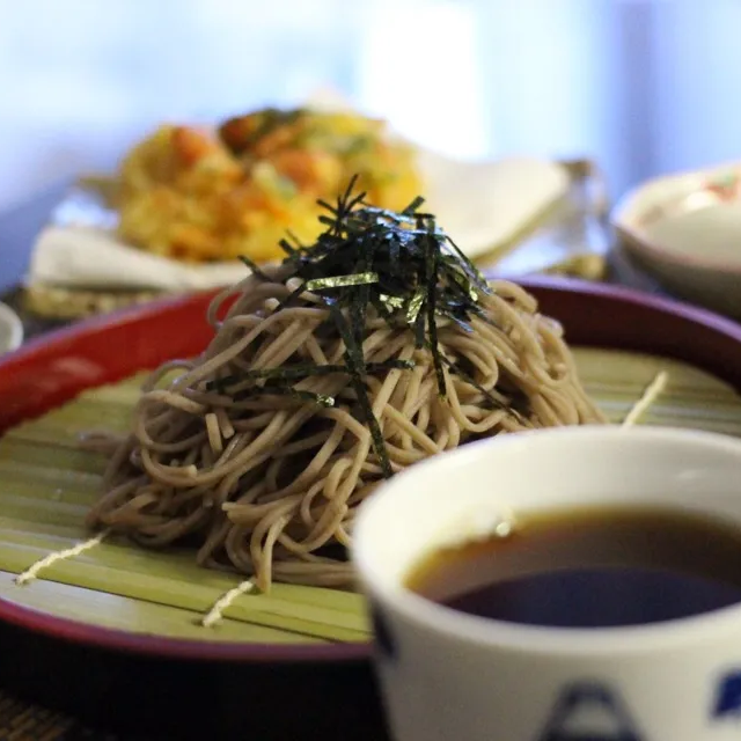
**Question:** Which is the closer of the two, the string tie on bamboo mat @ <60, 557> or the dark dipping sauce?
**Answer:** the dark dipping sauce

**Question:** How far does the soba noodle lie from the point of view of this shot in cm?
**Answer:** 40.9 centimeters

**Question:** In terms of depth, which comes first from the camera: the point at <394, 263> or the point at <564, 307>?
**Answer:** the point at <394, 263>

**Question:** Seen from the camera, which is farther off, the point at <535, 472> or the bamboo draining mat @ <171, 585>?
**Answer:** the bamboo draining mat @ <171, 585>

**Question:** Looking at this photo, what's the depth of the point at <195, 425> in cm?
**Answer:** 43.3 centimeters

